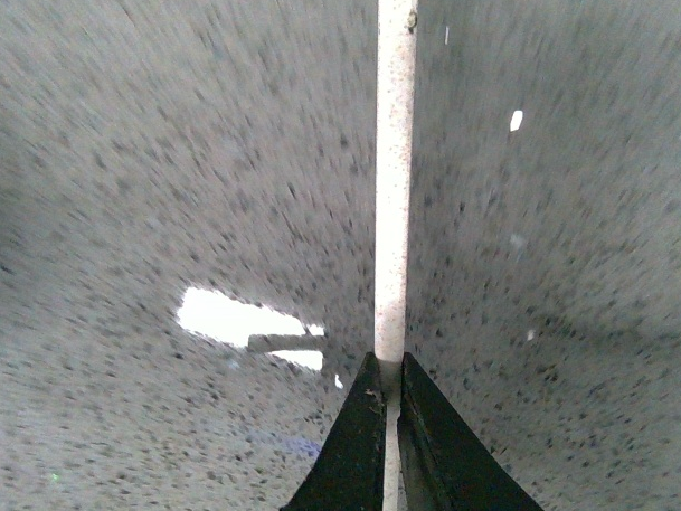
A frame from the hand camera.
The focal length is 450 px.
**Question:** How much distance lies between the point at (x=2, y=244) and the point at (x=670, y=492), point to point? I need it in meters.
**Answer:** 0.23 m

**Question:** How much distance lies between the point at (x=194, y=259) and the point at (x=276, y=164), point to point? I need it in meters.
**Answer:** 0.04 m

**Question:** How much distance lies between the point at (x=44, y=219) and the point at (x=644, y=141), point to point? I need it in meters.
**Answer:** 0.19 m

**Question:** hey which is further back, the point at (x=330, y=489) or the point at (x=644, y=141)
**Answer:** the point at (x=644, y=141)

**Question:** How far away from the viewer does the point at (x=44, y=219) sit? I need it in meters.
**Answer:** 0.15 m

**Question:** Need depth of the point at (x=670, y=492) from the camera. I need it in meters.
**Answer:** 0.13 m

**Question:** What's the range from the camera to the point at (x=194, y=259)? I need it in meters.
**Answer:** 0.14 m

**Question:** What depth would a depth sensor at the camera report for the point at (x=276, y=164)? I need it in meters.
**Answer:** 0.14 m

